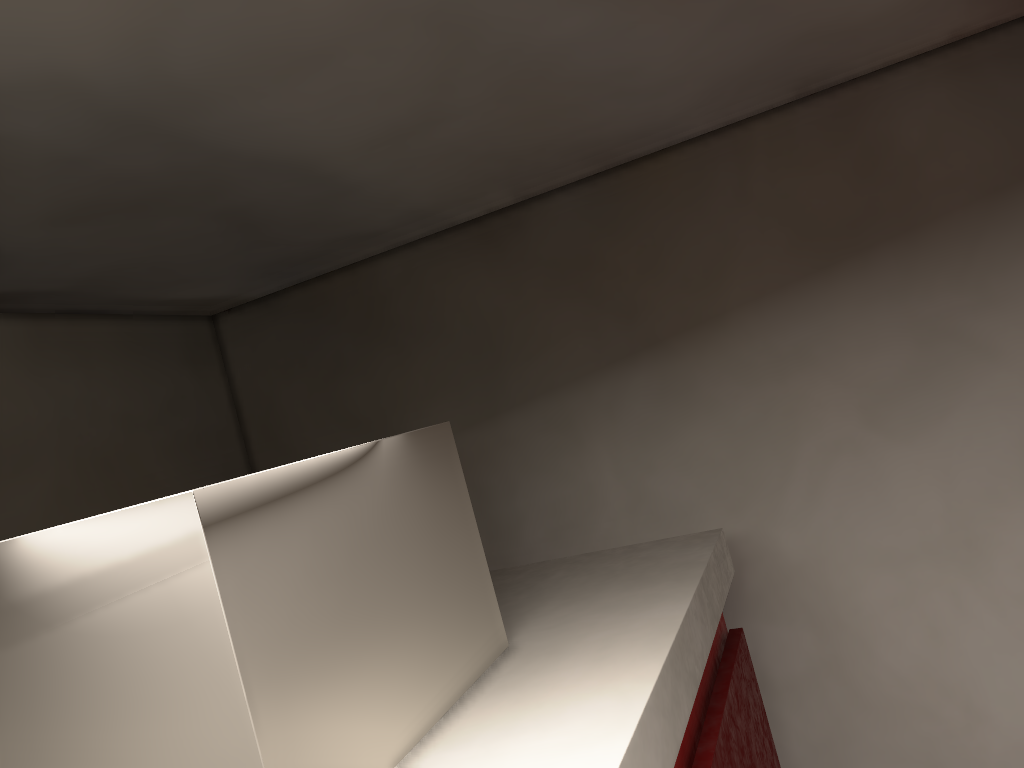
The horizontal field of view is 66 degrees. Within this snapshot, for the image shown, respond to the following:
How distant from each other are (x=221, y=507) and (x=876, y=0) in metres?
1.629

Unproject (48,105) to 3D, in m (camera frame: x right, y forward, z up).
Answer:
(-0.704, 1.200, 0.423)

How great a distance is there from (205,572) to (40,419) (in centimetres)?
166.3

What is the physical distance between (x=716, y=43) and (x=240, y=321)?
2.003 m

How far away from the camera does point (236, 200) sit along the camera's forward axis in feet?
6.006

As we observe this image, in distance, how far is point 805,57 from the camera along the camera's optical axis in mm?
1895

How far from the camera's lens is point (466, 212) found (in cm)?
249.4

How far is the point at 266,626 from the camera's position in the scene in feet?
3.189

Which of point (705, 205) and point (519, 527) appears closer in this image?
point (705, 205)

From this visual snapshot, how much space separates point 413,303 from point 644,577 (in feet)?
4.310

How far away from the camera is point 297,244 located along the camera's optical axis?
2.341 meters

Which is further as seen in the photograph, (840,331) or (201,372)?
(201,372)

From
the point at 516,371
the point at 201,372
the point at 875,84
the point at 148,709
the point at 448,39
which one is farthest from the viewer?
the point at 201,372

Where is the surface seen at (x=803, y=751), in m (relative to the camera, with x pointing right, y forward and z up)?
(0.866, 2.347, -1.091)

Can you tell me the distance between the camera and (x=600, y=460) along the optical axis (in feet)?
8.215

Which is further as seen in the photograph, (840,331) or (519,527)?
(519,527)

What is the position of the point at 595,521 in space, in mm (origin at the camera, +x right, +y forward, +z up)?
(267, 2524, -439)

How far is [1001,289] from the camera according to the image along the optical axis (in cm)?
208.3

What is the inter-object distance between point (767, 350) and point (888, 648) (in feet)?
2.987

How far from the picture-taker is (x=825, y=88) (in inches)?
86.34

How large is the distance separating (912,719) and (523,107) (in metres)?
1.974

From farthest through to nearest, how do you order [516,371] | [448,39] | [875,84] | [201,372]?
[201,372]
[516,371]
[875,84]
[448,39]

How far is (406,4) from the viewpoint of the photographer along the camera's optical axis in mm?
1186
